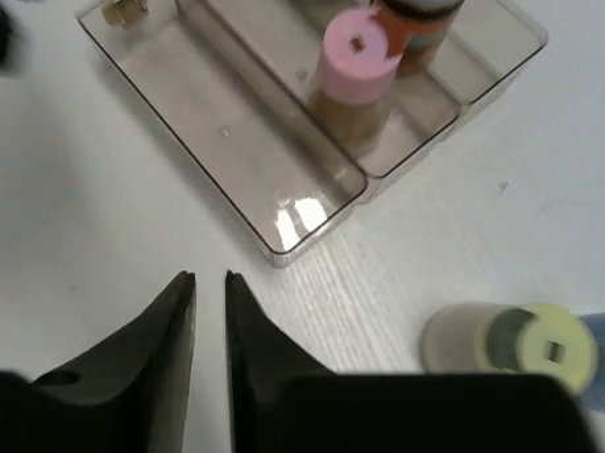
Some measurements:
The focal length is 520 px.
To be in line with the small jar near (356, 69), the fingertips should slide 7.6 centimetres right.
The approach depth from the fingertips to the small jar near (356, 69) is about 17.5 centimetres.
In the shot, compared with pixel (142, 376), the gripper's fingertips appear higher.
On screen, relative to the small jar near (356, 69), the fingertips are lower.
